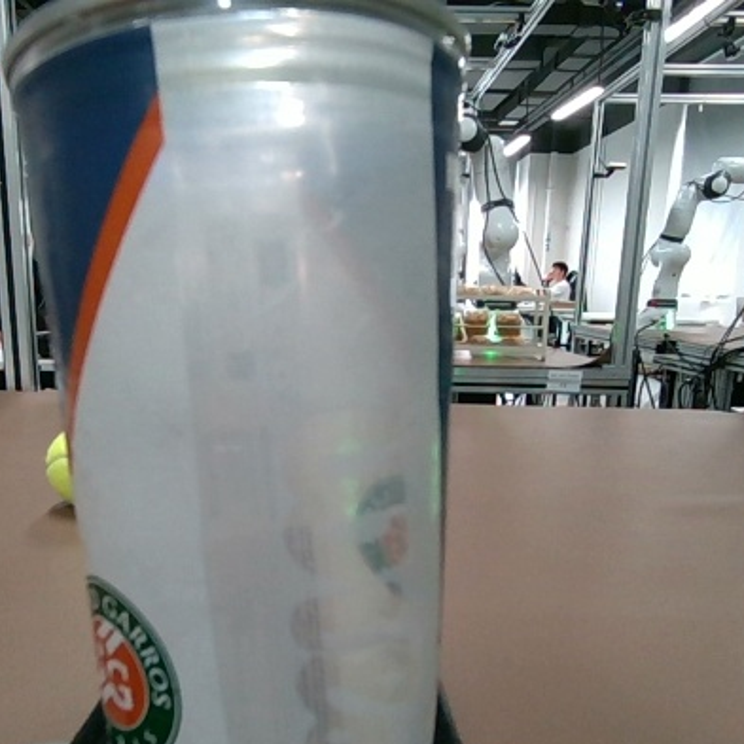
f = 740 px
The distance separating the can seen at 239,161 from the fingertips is 4.9 inches.
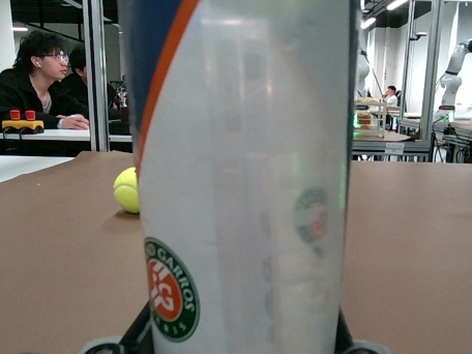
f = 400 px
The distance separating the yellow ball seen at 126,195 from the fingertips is 17.5 inches.
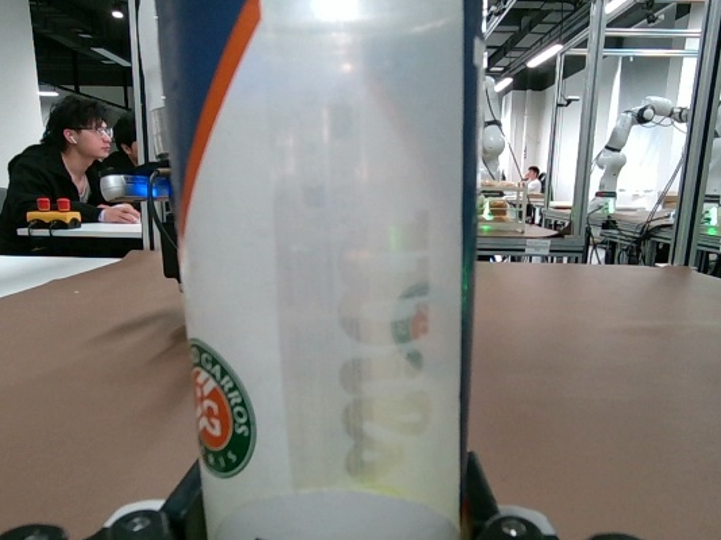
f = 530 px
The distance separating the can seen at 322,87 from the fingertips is 4.8 inches.
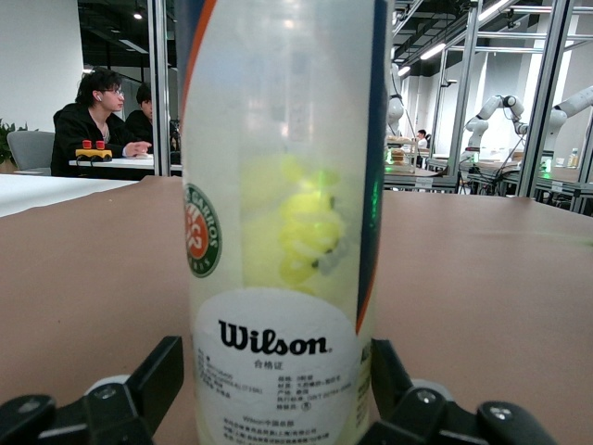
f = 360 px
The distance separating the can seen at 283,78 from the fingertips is 4.8 inches.
